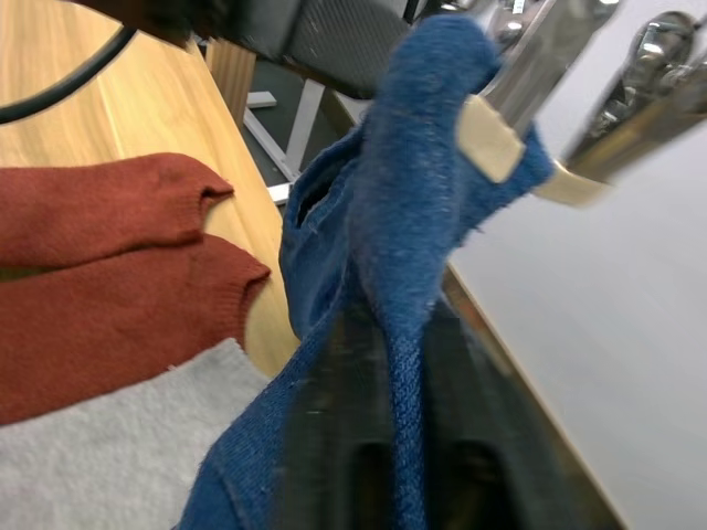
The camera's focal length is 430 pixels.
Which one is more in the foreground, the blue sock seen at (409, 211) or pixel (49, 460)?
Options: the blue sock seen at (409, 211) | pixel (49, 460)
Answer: the blue sock seen at (409, 211)
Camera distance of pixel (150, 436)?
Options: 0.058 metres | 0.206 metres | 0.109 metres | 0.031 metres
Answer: 0.206 metres
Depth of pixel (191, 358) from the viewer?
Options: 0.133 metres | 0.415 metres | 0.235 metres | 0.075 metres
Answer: 0.235 metres
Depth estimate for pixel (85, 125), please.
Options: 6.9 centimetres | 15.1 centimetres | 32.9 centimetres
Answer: 32.9 centimetres
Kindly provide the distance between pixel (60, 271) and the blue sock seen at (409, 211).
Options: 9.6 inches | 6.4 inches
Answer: 9.6 inches
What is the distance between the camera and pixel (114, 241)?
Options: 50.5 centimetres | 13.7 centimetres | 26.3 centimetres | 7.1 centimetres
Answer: 26.3 centimetres
